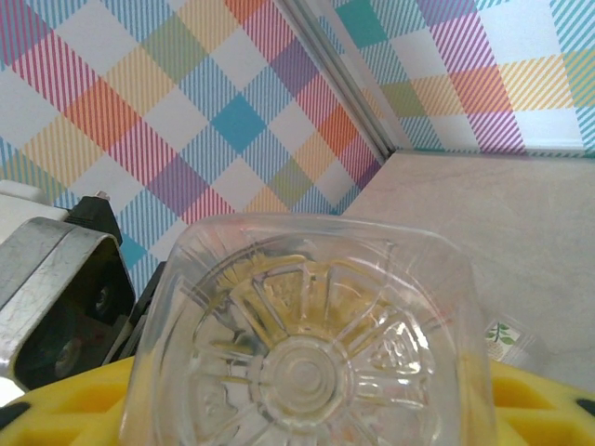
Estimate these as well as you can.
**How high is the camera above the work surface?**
It's 46.2 cm up.

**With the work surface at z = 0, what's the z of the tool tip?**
The drop is 39.3 cm.

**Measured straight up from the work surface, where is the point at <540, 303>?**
Its height is 0.0 cm.

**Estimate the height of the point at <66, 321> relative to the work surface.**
It's 43.4 cm up.

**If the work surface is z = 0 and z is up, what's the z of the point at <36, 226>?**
Its height is 45.4 cm.

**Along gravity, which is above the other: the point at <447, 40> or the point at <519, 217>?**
It's the point at <447, 40>.

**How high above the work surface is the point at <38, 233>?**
Its height is 45.3 cm.

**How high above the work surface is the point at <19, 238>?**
Its height is 45.5 cm.

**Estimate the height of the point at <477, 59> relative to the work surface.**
It's 18.2 cm up.

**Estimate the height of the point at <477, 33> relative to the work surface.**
It's 22.2 cm up.

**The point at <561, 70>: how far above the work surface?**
Its height is 14.1 cm.

